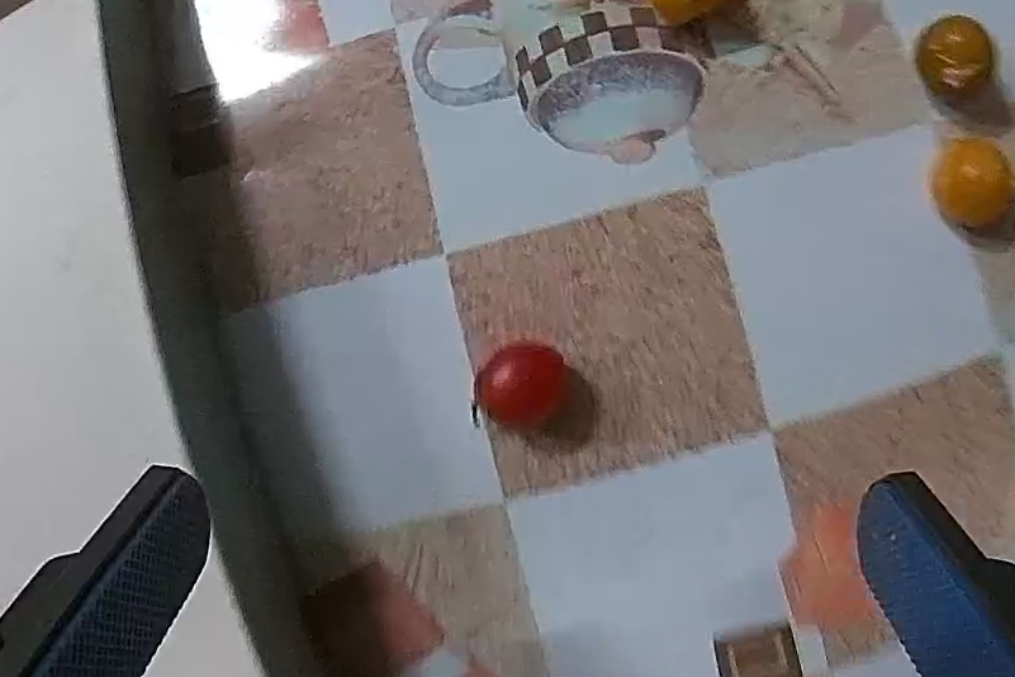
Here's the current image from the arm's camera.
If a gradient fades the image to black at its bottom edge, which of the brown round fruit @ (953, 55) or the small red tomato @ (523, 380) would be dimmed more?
The small red tomato.
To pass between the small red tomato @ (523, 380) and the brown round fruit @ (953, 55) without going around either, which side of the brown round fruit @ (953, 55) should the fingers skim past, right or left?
Left.
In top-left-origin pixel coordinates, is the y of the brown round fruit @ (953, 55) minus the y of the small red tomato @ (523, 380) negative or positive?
Negative.
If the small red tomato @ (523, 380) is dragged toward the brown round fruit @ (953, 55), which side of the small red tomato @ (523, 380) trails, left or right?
Left.
